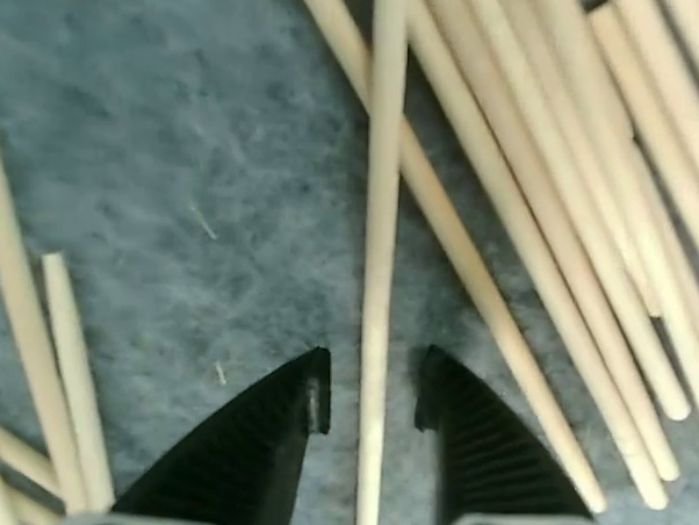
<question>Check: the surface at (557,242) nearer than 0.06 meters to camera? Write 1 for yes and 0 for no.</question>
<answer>0</answer>
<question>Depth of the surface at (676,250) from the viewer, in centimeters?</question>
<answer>11 centimeters</answer>
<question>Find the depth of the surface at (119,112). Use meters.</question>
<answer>0.10 meters</answer>
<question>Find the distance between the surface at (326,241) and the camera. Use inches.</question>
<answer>4 inches</answer>
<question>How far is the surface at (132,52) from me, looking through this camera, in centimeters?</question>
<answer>10 centimeters</answer>
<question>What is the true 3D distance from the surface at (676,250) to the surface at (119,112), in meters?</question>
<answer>0.11 meters</answer>
